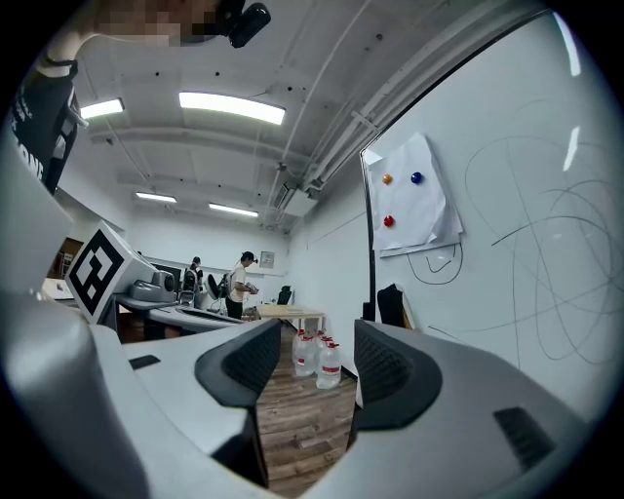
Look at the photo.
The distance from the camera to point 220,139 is 2050 mm.
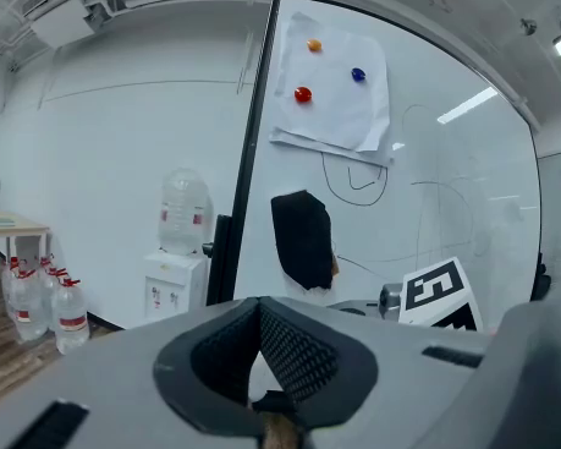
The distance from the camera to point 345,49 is 281 mm.
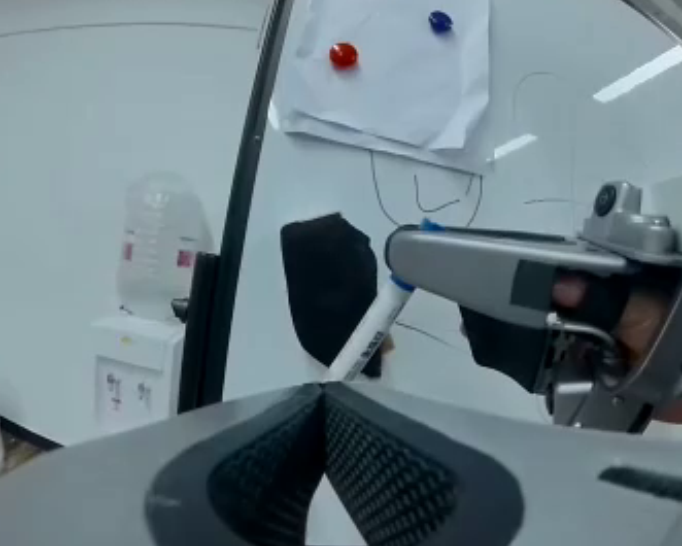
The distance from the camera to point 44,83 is 968 mm.
